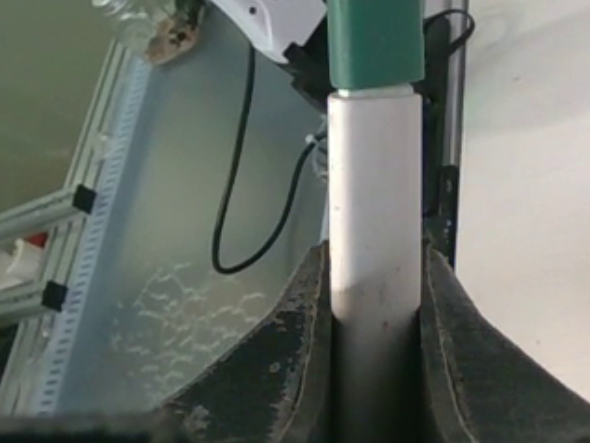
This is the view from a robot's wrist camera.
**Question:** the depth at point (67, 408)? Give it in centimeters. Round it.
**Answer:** 84 centimeters.

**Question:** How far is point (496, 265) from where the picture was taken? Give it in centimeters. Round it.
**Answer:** 56 centimeters.

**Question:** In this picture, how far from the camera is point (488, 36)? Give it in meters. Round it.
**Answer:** 0.66 meters.

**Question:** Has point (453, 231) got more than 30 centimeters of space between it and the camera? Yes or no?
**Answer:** Yes.

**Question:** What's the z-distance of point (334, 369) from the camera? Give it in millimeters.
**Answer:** 108 millimeters.

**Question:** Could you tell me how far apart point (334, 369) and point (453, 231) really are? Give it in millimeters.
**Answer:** 505 millimeters.

